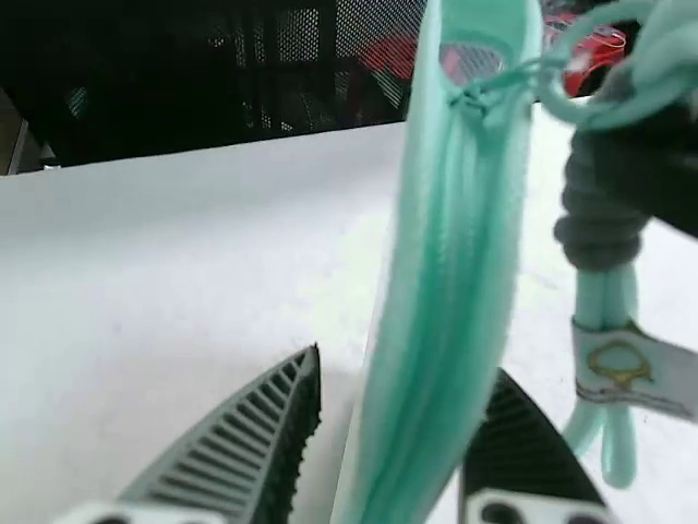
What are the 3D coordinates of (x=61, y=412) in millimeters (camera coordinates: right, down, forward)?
(-166, 86, 285)

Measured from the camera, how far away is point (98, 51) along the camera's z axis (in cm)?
53.1

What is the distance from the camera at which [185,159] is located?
1.557ft

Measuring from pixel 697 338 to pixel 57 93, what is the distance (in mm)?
639

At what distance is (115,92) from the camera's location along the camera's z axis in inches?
22.16

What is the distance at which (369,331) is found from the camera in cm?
32.1

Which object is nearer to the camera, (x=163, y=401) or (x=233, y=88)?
(x=163, y=401)

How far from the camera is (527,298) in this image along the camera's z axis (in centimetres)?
34.6

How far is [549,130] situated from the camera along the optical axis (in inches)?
20.01

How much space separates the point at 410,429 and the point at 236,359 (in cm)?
22.4

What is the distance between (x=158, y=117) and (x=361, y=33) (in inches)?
10.50

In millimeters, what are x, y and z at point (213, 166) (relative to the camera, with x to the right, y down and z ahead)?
(-129, -91, 467)

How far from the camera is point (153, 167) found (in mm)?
465

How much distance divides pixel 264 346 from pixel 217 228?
0.13m

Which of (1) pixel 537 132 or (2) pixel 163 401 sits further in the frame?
(1) pixel 537 132

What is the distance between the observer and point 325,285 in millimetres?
354

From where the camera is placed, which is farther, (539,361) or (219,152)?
(219,152)
